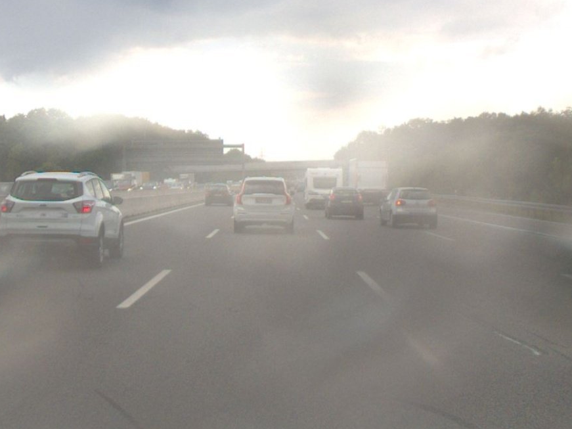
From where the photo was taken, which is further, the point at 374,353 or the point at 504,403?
the point at 374,353

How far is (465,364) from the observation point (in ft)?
30.6

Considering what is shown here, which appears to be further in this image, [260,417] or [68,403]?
[68,403]

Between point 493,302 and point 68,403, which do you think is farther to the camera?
point 493,302

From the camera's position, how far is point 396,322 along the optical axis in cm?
1202

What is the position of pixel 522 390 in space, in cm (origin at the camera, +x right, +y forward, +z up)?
(178, 804, -127)

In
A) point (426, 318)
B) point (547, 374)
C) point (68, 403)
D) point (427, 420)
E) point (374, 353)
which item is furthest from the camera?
point (426, 318)

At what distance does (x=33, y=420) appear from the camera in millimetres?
6928

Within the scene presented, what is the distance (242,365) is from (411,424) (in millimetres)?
2559

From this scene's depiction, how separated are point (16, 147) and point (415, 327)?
8136 mm

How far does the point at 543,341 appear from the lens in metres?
10.6

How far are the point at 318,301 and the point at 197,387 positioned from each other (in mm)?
6109

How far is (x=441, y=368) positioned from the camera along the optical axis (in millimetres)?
9010

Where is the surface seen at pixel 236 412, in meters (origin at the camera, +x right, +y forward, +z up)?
(-0.34, 7.24, -1.28)

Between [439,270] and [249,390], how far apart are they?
12.1 metres

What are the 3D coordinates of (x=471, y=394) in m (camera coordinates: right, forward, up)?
(1.38, 7.92, -1.27)

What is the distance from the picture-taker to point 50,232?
16.9 m

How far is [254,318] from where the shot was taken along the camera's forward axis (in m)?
12.1

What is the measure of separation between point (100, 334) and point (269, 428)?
459 cm

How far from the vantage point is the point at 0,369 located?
8823 mm

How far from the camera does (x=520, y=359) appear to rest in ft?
31.5

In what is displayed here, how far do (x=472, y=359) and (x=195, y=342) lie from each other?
267 centimetres

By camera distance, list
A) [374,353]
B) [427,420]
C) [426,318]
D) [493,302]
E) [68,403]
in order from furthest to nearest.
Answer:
1. [493,302]
2. [426,318]
3. [374,353]
4. [68,403]
5. [427,420]
